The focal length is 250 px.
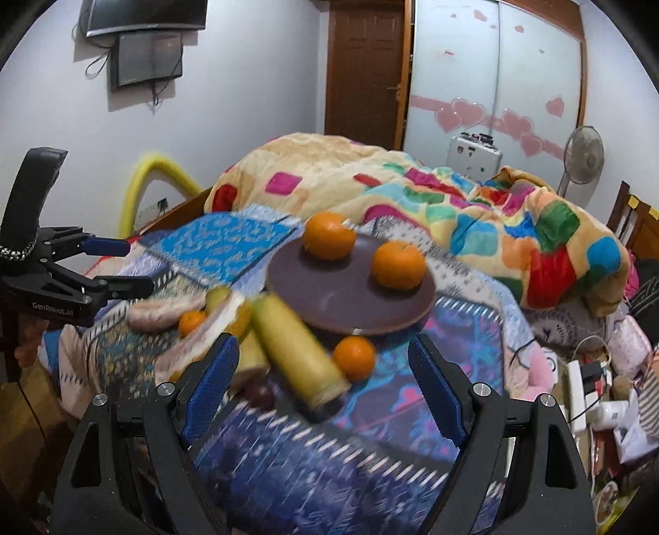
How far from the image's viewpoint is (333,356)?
0.637 ft

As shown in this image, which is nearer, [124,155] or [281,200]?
[281,200]

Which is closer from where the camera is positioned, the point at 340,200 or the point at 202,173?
the point at 340,200

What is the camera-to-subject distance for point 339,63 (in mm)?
2017

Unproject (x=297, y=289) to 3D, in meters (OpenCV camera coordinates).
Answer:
(-0.027, 0.019, 0.279)

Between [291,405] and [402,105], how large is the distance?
209.1 centimetres

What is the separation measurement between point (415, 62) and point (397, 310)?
82.34 inches

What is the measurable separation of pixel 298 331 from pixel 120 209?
4.229 feet

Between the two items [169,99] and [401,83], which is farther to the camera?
[401,83]

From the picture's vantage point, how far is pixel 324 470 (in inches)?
5.37

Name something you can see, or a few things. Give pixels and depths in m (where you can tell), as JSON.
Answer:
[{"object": "dark brown plate", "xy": [350, 305], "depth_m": 0.268}, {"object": "bunched colourful blanket", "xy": [412, 194]}, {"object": "fan", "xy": [583, 154]}]

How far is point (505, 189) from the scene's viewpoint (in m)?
0.83

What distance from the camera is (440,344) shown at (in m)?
0.23

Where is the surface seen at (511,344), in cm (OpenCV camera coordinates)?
(36.1, 13.7, 37.3)

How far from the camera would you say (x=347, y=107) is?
230.4 cm

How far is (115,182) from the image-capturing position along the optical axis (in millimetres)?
869

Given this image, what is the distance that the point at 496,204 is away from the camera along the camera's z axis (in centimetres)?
80.4

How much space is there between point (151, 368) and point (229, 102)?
1.76 metres
